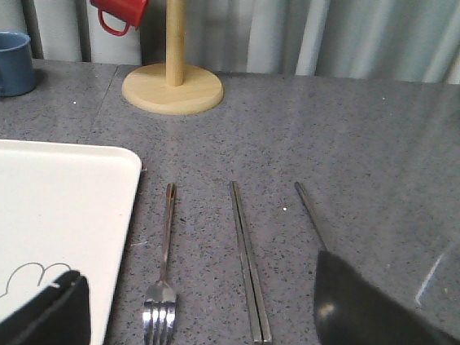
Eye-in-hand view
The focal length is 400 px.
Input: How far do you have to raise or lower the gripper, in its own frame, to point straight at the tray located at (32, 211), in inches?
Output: 3.4 down
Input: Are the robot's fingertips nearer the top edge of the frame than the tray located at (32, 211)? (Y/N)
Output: N
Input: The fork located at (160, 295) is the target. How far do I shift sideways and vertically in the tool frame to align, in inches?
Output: 1.3 to the left and 4.6 down
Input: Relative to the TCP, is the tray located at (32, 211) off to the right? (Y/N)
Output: N
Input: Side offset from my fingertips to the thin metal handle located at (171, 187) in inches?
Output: 1.3 to the left
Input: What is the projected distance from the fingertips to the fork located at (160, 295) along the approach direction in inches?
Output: 6.4
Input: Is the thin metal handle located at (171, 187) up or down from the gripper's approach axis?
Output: down
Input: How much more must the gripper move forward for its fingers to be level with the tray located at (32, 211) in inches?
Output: 9.9
